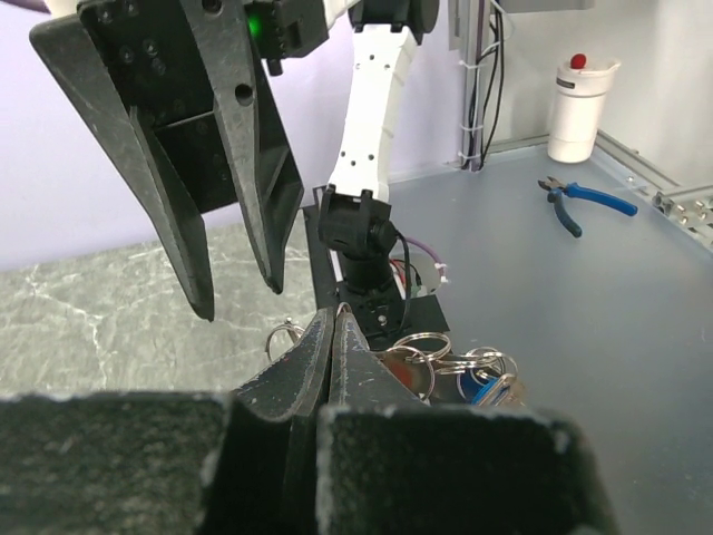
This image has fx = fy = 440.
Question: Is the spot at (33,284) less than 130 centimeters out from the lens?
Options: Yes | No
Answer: Yes

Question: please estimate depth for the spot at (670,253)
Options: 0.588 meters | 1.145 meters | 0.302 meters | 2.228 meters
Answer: 0.588 meters

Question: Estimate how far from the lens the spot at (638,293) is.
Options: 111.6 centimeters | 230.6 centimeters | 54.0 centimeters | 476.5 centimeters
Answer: 54.0 centimeters

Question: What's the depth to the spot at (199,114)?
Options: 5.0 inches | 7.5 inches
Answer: 7.5 inches

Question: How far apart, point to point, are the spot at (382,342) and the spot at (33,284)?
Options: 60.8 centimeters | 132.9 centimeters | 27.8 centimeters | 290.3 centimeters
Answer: 60.8 centimeters

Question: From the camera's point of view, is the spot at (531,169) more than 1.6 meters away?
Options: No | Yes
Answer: No

